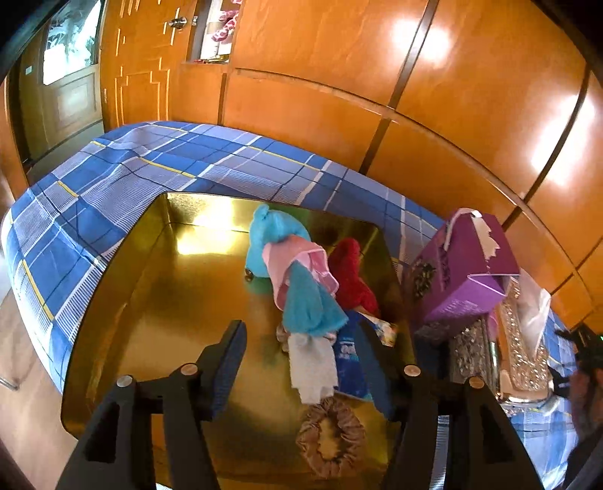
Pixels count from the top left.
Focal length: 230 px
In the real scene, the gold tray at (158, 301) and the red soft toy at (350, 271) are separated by 8 inches, point to point.
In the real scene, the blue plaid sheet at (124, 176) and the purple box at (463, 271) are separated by 20 inches, point to point.
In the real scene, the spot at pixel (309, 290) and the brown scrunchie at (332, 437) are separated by 5 inches, point to point.
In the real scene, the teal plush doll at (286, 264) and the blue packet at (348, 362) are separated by 4 inches, point to point.
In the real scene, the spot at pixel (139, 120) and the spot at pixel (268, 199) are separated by 53 inches, point to point.
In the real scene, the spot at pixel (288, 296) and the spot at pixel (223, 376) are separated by 4 inches, point to point.
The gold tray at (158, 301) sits 8 inches from the camera.
